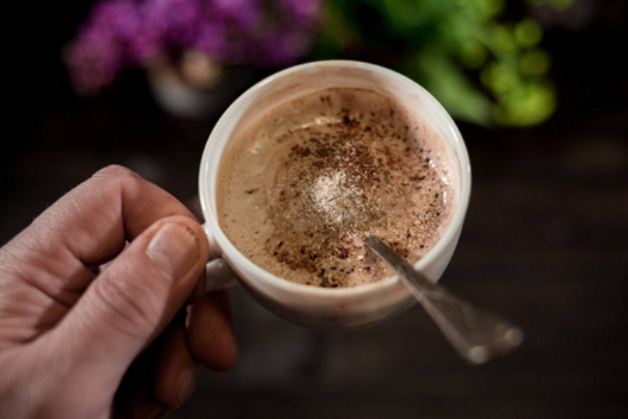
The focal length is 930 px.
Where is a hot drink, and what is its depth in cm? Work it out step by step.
Pixel: (334, 186)
Edge pixels: (220, 206), (446, 169)
Apparent size = √((446 − 220)² + (206 − 169)²) = 229 px
Physical size ≈ 8.2 cm
Distance = focal length × physical size / apparent size = 930 × 8.2 / 229 = 33.3 cm
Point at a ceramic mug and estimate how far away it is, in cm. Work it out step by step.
Pixel: (305, 295)
Edge pixels: (305, 323), (350, 63)
Apparent size = √((350 − 305)² + (323 − 63)²) = 264 px
Physical size ≈ 8.9 cm
Distance = focal length × physical size / apparent size = 930 × 8.9 / 264 = 31.4 cm
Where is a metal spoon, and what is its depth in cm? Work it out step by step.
Pixel: (453, 313)
Edge pixels: (364, 240), (507, 352)
Apparent size = √((507 − 364)² + (352 − 240)²) = 182 px
Physical size ≈ 5.2 cm
Distance = focal length × physical size / apparent size = 930 × 5.2 / 182 = 26.6 cm
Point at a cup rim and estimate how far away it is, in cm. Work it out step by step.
Pixel: (316, 289)
Edge pixels: (202, 197), (470, 169)
Apparent size = √((470 − 202)² + (197 − 169)²) = 269 px
Physical size ≈ 8.8 cm
Distance = focal length × physical size / apparent size = 930 × 8.8 / 269 = 30.4 cm
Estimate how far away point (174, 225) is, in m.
0.31
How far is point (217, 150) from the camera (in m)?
0.33
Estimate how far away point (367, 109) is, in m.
0.35
